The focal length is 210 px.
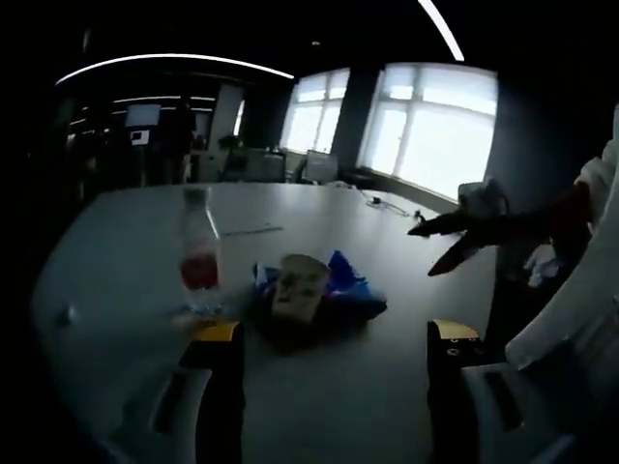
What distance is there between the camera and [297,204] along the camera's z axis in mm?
831

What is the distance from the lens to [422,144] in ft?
7.070

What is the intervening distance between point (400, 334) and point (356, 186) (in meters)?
2.294

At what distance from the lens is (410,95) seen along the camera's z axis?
209.3 cm

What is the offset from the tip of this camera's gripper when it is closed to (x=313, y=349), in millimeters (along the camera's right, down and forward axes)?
(-19, 95, 117)

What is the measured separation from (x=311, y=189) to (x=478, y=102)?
219.9 centimetres

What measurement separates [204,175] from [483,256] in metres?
3.180

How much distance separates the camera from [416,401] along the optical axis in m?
0.181

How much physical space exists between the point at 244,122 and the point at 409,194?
4942mm

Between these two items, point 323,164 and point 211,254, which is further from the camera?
point 323,164

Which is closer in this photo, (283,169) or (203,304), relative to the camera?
(203,304)

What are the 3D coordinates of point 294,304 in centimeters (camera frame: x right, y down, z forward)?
(-4.3, 7.9, 23.3)

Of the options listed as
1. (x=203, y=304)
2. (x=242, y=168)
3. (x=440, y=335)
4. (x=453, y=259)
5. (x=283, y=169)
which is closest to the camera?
(x=440, y=335)

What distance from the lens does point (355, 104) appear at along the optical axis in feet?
8.845

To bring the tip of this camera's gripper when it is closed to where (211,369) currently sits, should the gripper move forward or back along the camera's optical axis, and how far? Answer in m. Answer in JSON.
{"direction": "back", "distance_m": 0.068}

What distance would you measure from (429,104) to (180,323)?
9.447 ft

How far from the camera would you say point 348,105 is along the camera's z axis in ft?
9.130

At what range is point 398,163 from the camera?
7.976 feet

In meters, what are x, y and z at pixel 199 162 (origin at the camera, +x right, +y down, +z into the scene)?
(-1.830, -1.063, 2.307)

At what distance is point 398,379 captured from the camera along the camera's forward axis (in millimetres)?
214

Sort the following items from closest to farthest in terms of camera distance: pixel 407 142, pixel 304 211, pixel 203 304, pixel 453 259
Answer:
pixel 203 304, pixel 453 259, pixel 304 211, pixel 407 142

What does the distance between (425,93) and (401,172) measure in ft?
3.837

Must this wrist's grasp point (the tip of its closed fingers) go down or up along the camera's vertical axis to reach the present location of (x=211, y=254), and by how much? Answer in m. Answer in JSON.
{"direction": "up", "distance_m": 0.033}

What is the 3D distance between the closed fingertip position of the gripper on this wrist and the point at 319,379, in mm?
139

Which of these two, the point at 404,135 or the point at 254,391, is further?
the point at 404,135

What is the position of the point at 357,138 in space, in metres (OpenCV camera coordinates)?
(0.401, -1.486, 2.779)

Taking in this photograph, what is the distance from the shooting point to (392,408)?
0.172m
